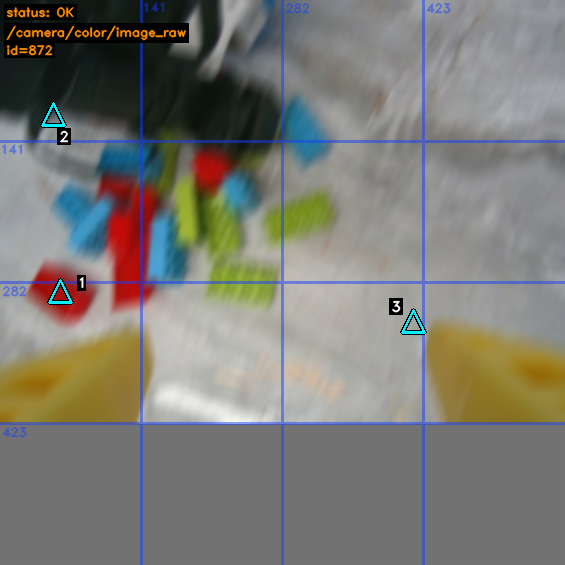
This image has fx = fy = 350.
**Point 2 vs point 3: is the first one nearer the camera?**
yes

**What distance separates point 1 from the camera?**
~13.9 inches

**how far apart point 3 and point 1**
~13.6 inches

